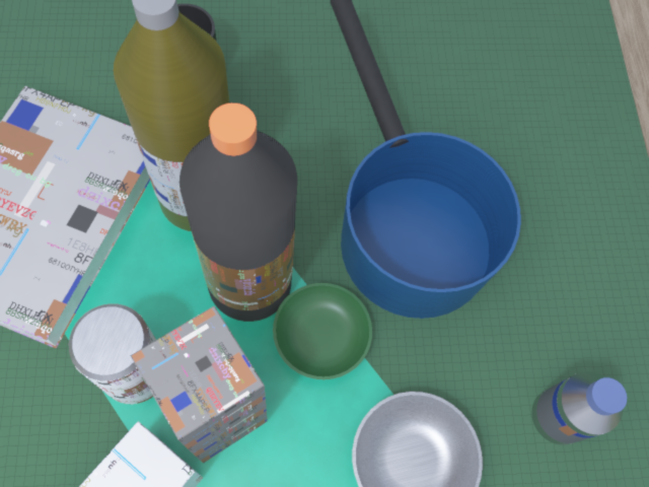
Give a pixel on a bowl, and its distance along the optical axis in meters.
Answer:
(322, 331), 0.724 meters

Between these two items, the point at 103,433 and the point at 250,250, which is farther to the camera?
the point at 103,433

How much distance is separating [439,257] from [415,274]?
0.03 metres

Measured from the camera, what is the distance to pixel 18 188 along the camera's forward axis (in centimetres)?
73.2

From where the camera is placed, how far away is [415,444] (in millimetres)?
687

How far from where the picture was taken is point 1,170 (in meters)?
0.74

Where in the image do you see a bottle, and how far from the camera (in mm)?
[579, 408], 620 mm

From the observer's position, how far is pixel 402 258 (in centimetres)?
76.0

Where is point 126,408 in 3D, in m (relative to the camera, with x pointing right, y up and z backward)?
(-0.192, -0.160, -0.687)

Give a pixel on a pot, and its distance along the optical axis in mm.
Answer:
[421,207], 785 mm

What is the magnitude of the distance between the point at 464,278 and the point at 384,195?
0.13 m

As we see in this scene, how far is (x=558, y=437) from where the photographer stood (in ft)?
2.22

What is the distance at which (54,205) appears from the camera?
2.386 feet

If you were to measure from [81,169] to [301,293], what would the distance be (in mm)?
266

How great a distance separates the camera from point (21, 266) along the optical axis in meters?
0.70

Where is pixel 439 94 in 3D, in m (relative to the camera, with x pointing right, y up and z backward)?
(0.138, 0.178, -0.848)

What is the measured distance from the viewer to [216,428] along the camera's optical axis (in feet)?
1.82

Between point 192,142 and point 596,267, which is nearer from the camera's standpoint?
point 192,142

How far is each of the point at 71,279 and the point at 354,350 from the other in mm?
289

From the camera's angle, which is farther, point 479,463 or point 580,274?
point 580,274
